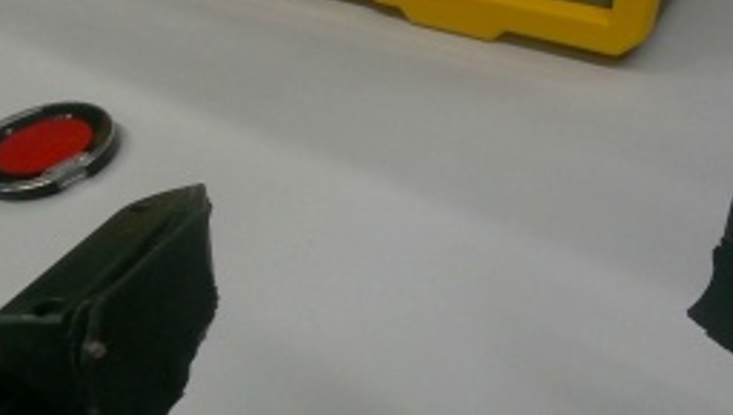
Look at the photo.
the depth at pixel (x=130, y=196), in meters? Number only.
0.255

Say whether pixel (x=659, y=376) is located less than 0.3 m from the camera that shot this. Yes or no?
Yes.

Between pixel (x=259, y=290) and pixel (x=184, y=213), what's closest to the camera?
pixel (x=184, y=213)

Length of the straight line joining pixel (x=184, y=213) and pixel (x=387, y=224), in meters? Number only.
0.146

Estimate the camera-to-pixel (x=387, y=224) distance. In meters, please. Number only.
0.230

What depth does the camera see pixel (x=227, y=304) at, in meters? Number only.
0.209

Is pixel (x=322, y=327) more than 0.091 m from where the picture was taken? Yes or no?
Yes.

